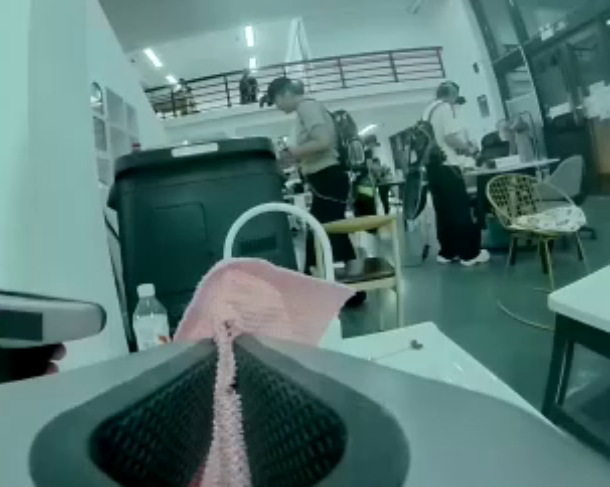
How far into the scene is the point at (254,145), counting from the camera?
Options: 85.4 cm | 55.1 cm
85.4 cm
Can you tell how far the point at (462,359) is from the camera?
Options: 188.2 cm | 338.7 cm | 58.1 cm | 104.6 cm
58.1 cm
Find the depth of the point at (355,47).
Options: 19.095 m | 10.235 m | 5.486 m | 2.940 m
5.486 m
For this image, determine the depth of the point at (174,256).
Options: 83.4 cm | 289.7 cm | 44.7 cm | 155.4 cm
83.4 cm
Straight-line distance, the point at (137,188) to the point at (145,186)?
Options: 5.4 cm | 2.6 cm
2.6 cm
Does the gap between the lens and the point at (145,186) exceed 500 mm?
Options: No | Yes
Yes
